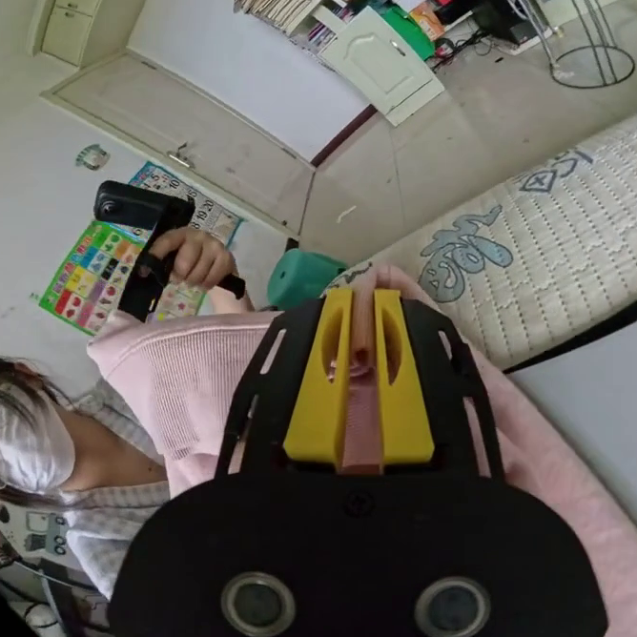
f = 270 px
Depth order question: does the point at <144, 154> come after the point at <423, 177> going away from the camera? Yes.
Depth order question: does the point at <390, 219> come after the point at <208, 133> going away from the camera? No.
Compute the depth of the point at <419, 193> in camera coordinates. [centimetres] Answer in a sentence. The camera sees the point at <419, 193> at a depth of 107.5 cm.
